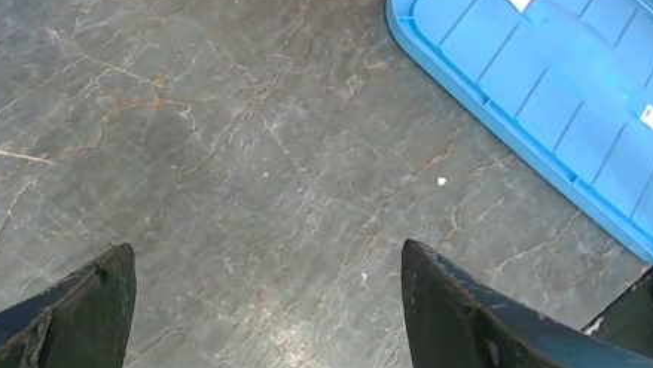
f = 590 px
Q: Should the gripper move to the right or to the left in order to pull away from the blue lid at pixel (515, 6)?
A: Left
Q: Would the fingertips end up beyond the blue lid at pixel (515, 6) if the gripper moved forward exactly 500 millimetres?
A: Yes
